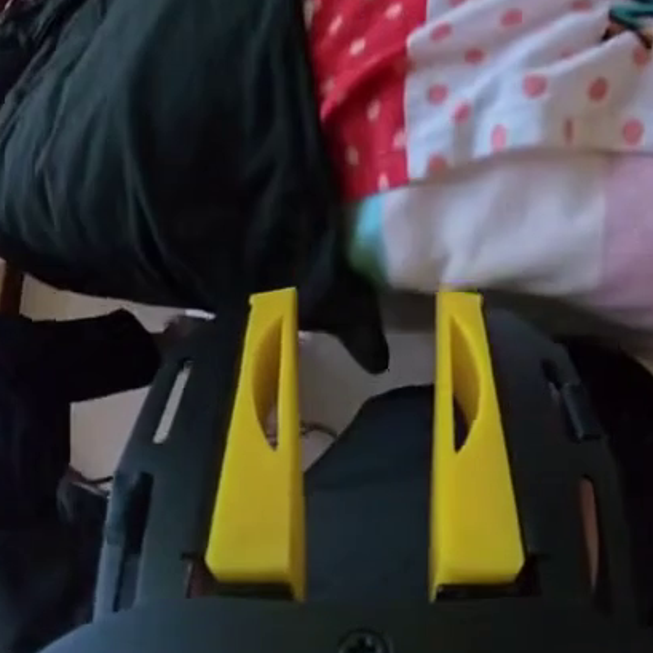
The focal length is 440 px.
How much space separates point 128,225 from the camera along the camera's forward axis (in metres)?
0.227

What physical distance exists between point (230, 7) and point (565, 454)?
0.219 m

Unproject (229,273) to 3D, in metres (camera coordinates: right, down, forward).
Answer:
(-0.047, -0.025, 0.210)

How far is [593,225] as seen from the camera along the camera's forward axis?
0.384 ft

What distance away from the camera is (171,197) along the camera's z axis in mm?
197

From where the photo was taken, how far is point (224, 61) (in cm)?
17.4

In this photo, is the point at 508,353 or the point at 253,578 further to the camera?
the point at 508,353

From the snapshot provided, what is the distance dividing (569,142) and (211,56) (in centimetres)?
15.5

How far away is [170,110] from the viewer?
0.186 metres

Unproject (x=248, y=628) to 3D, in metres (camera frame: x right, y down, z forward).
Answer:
(-0.010, 0.038, 0.049)

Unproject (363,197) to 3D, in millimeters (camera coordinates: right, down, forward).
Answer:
(13, -48, 161)

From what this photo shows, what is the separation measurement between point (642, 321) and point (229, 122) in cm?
18.0

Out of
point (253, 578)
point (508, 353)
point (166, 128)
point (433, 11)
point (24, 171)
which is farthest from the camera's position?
point (24, 171)

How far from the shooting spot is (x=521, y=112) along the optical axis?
111 mm

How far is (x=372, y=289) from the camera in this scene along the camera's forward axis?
189 millimetres

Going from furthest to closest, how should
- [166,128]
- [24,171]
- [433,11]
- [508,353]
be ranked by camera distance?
[24,171] > [166,128] > [433,11] > [508,353]

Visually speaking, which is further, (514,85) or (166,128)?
(166,128)

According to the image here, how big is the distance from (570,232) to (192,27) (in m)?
0.192

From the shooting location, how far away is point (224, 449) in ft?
0.254

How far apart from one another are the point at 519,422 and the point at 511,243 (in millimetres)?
75

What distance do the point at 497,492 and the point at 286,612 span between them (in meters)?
0.038

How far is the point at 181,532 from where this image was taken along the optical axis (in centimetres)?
6.6

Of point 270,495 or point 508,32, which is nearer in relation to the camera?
point 270,495
